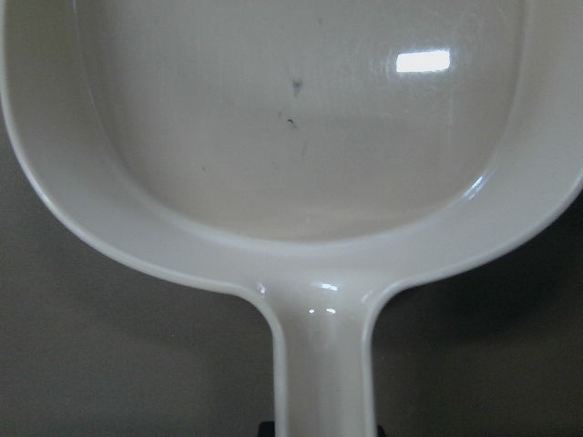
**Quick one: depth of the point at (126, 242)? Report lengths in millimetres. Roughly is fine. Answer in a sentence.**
It's about 164 mm away.

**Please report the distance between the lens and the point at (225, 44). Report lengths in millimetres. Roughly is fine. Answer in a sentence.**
The camera is 197 mm from the point at (225, 44).

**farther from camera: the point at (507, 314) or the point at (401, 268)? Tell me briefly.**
The point at (507, 314).

